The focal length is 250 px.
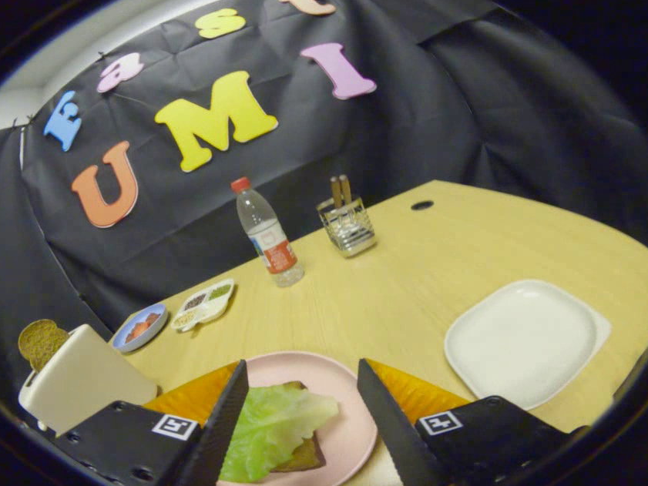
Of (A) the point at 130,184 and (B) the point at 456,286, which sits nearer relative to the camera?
(B) the point at 456,286

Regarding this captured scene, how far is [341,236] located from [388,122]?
0.59m

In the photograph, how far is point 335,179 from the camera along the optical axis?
37.1cm

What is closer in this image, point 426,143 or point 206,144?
point 206,144

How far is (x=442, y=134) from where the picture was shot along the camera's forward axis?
0.76 meters

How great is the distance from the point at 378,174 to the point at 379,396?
0.82 m

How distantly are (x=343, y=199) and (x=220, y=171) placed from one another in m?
0.52

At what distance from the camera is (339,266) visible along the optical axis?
1.497 feet

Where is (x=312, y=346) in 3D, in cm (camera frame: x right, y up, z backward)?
(-1.3, -14.7, -28.2)

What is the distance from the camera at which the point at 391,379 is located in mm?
107

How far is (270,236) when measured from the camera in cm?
42.3

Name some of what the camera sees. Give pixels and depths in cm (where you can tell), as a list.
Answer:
- white tray (521, 341)
- pale wooden table (394, 296): 31.4 cm
- toaster (81, 377)
- pink plate (340, 435): 13.5 cm
- bread (310, 456)
- water bottle (268, 234)

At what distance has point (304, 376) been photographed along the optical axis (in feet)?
0.70

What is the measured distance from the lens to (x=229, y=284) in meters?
0.55

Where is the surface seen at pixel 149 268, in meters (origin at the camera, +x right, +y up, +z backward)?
(-0.631, -0.099, -0.737)

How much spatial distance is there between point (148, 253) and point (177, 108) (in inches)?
23.91

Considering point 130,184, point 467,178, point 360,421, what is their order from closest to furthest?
point 360,421
point 130,184
point 467,178

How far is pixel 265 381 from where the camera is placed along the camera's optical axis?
223 mm
